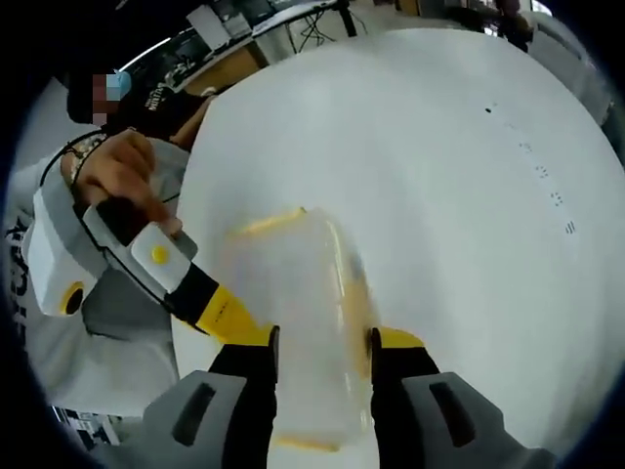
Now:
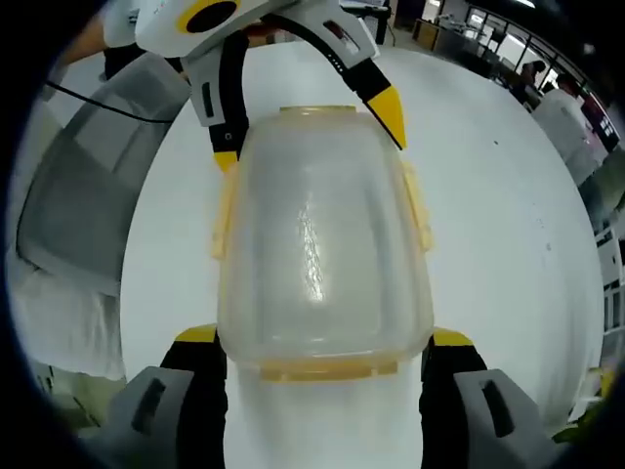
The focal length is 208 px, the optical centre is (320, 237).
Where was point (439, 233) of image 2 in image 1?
[407, 254]
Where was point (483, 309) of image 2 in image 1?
[467, 328]
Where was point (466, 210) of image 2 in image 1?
[444, 217]
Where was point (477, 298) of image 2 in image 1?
[457, 318]
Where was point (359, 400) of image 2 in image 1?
[336, 409]
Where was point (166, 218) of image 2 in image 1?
hidden
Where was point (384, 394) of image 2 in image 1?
[356, 406]
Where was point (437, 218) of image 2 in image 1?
[406, 238]
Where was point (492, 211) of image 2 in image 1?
[483, 206]
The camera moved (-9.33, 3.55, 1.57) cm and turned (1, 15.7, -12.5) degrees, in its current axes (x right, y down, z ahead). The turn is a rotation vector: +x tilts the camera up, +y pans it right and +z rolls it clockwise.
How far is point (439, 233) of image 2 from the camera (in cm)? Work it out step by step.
Same point in image 1: (407, 254)
Lens distortion: too large to triangulate
Depth ~ 18.0 cm
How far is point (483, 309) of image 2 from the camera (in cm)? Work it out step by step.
Same point in image 1: (467, 328)
Lens distortion: too large to triangulate
Depth ~ 15.0 cm
